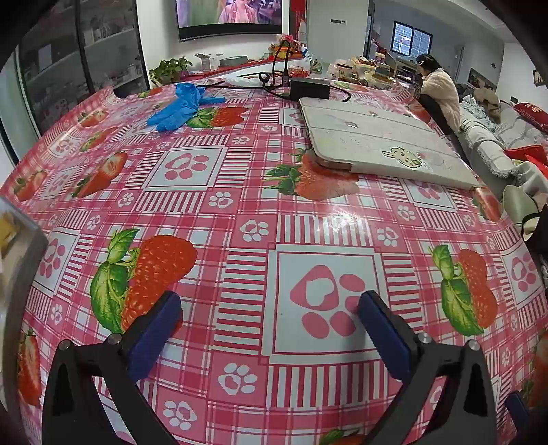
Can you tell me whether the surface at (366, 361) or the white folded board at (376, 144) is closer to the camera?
surface at (366, 361)
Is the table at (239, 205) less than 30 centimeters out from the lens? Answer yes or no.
Yes
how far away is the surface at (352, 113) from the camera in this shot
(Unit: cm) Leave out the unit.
31.1
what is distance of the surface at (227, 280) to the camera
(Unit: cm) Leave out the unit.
14.7
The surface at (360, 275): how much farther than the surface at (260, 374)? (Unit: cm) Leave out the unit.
4.1
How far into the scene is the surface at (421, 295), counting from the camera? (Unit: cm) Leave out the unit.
13.5
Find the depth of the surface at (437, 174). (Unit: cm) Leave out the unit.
21.5
